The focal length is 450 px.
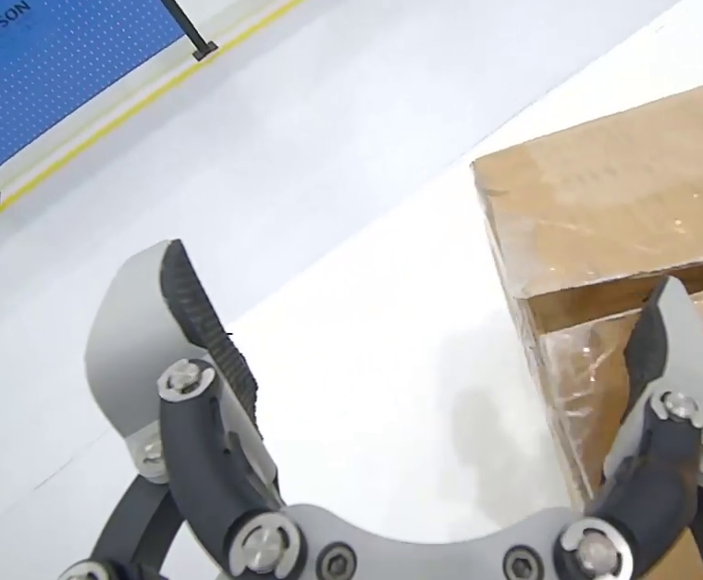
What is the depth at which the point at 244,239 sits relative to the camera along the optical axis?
5.179ft

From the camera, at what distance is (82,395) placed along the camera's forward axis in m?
1.521

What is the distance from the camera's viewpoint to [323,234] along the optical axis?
1438mm

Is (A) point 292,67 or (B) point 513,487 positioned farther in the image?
(A) point 292,67

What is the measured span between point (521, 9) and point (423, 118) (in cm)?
69.5

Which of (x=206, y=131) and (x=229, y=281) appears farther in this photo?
(x=206, y=131)

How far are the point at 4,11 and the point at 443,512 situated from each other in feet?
9.077

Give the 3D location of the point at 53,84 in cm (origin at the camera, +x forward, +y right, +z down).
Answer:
(230.8, -148.6, -102.1)

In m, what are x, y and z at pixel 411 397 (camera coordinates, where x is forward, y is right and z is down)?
(0.344, 0.046, 0.082)

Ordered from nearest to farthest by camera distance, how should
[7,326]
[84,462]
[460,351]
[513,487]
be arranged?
[513,487]
[460,351]
[84,462]
[7,326]

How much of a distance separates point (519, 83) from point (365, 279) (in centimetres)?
137.2

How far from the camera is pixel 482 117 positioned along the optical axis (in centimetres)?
142.3

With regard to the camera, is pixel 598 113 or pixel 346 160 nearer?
pixel 598 113

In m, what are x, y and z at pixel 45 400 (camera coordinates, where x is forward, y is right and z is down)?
(1.574, -0.981, 0.352)

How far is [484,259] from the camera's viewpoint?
0.376 meters

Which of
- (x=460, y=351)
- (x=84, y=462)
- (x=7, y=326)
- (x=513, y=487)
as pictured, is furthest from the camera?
(x=7, y=326)

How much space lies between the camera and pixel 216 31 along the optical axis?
245.5cm

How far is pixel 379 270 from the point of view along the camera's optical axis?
41.6 cm

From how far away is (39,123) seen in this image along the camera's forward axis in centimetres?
239.4

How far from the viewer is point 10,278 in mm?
2035

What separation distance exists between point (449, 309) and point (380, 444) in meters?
0.118

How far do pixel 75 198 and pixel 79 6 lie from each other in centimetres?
92.2

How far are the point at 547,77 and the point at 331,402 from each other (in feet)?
4.900
